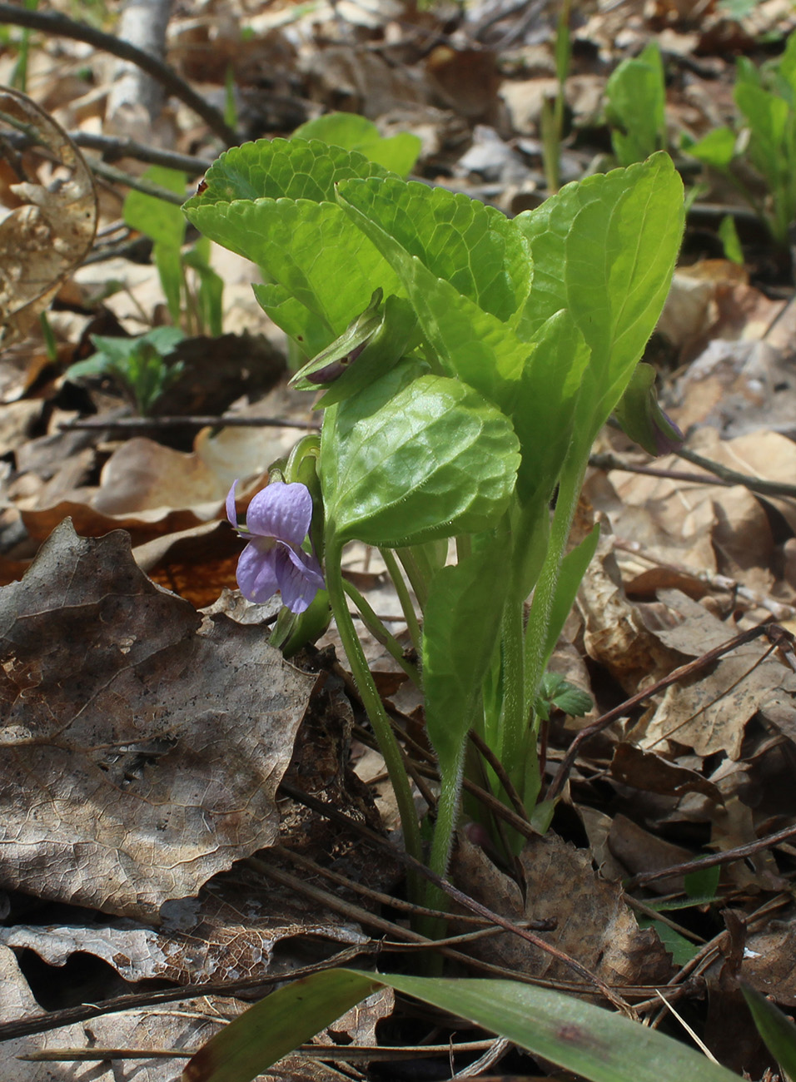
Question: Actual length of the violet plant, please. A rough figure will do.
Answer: about 10 cm

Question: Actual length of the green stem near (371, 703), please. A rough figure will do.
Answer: about 6 cm

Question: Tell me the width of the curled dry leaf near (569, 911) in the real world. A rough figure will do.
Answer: about 2 cm

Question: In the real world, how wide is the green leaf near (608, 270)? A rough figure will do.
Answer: about 2 cm

